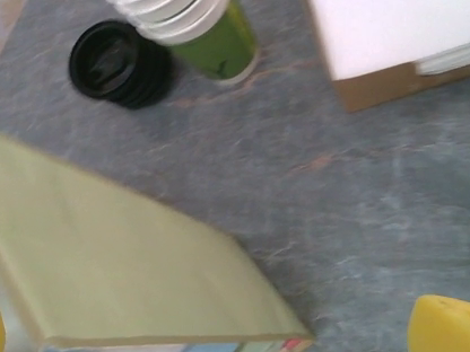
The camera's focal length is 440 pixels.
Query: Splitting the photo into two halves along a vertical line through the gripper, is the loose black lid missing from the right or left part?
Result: right
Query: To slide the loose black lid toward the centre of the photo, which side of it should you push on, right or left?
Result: left
